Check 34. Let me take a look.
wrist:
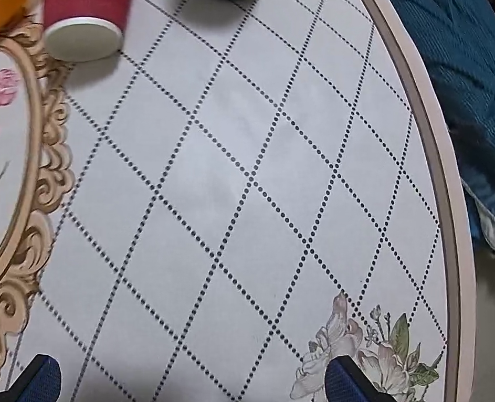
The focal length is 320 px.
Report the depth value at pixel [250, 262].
22 centimeters
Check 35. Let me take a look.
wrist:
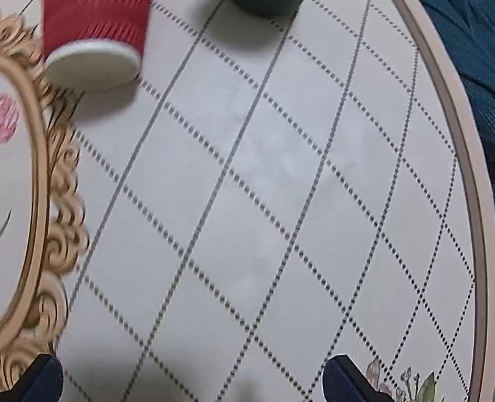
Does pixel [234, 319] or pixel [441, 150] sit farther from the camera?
Pixel [441, 150]
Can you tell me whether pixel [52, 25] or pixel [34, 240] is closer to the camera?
Pixel [52, 25]
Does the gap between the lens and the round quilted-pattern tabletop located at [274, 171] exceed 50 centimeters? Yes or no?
No
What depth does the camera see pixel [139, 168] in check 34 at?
22 centimeters
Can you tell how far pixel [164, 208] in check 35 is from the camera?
19 centimeters
